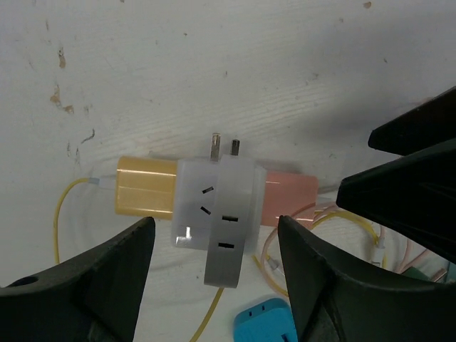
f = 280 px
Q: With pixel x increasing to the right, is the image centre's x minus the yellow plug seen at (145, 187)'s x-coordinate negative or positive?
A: Positive.
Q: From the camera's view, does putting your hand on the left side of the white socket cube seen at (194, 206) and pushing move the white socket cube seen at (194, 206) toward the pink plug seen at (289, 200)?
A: Yes.
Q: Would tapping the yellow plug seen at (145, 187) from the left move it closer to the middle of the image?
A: Yes.
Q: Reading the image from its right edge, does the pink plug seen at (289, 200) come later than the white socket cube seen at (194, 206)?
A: No.
